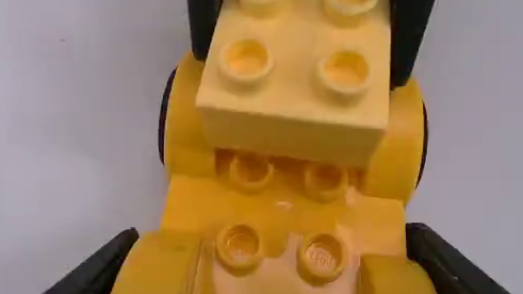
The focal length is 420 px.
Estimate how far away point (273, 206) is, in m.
0.085
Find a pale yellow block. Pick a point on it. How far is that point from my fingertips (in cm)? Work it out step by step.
Where the fingertips would meet: at (272, 249), depth ~ 9.5 cm
Pale yellow block: at (292, 51), depth ~ 7.6 cm
Forward = object depth - fingertip depth = 7.6 - 9.5 = -1.9 cm
Right of the fingertips ~ 0.4 cm
Down from the fingertips ~ -4.3 cm
Straight-line distance = sqrt(forward**2 + right**2 + down**2) = sqrt((-1.9)**2 + 0.4**2 + (-4.3)**2) = 4.7 cm
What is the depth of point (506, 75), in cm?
13.3
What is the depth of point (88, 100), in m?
0.121
